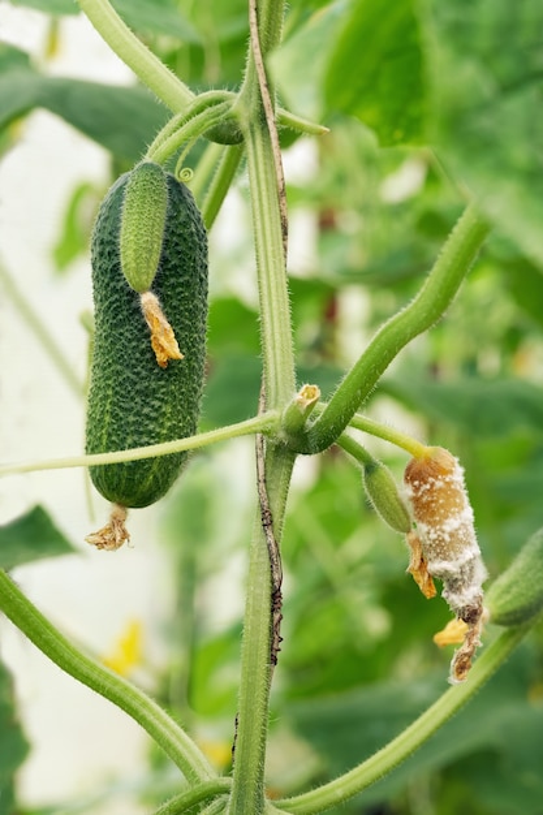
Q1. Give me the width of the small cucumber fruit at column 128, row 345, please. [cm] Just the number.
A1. 3

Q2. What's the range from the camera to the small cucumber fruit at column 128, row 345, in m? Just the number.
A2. 0.54

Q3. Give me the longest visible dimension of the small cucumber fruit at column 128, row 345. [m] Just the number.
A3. 0.10

